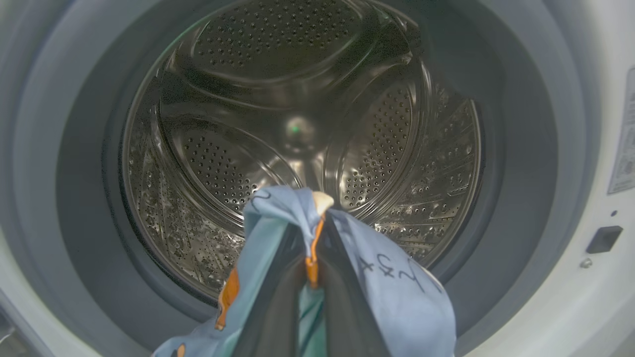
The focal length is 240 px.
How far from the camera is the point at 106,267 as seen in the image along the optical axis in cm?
16.9

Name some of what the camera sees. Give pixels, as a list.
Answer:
- steel drum (297, 98)
- blue bear-print garment (397, 288)

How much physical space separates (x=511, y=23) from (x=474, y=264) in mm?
170

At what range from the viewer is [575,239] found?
0.168 meters

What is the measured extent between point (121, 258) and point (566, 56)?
309mm

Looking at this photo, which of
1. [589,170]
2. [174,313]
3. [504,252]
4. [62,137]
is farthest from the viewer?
[174,313]

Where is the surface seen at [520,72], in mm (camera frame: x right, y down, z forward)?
(104, -62, 122)

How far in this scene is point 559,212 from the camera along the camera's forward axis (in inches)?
5.99

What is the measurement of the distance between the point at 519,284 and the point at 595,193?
7.9cm

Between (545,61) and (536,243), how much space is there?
11.7cm

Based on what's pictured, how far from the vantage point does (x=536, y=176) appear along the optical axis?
149 millimetres

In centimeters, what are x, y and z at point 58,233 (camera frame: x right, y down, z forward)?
(-14.3, 2.3, 12.8)

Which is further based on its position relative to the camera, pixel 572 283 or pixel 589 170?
pixel 572 283

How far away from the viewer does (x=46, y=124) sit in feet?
0.331

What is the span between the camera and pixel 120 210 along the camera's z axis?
200 millimetres

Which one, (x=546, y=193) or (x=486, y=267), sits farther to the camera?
(x=486, y=267)

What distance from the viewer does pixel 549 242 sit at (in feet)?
0.533

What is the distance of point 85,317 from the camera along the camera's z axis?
0.448 feet
